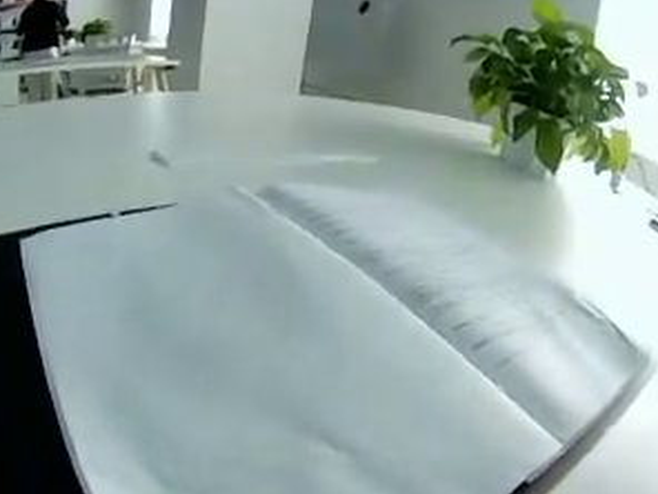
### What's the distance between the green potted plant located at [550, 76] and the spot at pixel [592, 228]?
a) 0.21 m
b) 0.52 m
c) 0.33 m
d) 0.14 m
c

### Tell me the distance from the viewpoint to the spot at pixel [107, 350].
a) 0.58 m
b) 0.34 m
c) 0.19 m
c

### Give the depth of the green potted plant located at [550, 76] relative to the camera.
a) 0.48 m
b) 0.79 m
b

